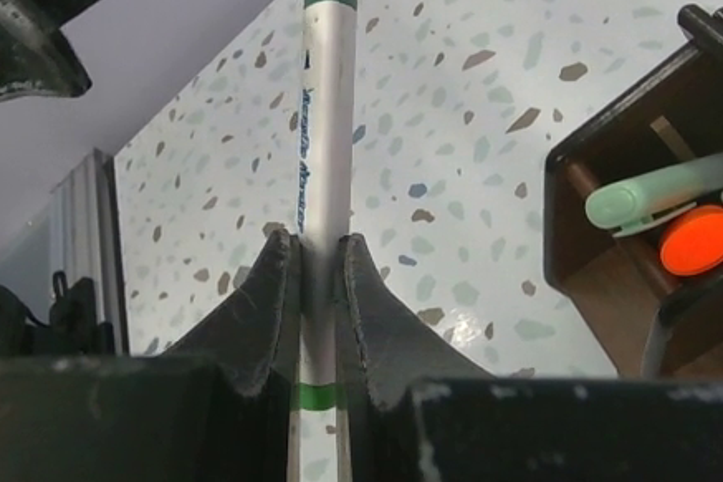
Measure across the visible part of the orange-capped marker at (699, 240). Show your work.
Real size ≈ 1.9 cm
Edges: (686, 214), (713, 268)
Apparent size = sqrt((713 - 686)^2 + (268 - 214)^2) = 60 px
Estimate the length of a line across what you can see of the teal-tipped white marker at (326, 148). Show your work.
Real size ≈ 1.2 cm
Edges: (300, 148), (351, 149)
Apparent size = sqrt((351 - 300)^2 + (149 - 148)^2) = 51 px
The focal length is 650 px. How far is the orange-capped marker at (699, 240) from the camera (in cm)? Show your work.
Depth = focal length * real size / apparent size = 650 * 1.9 / 60 = 20.6 cm
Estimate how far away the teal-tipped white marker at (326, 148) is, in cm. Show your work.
Depth = focal length * real size / apparent size = 650 * 1.2 / 51 = 15.3 cm
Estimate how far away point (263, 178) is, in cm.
60.3
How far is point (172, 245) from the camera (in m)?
0.650
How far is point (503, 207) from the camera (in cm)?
42.9
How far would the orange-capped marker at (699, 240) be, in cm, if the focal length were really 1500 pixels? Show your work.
Depth = focal length * real size / apparent size = 1500 * 1.9 / 60 = 47.5 cm
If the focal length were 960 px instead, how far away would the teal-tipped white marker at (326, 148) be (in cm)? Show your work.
Depth = focal length * real size / apparent size = 960 * 1.2 / 51 = 22.6 cm
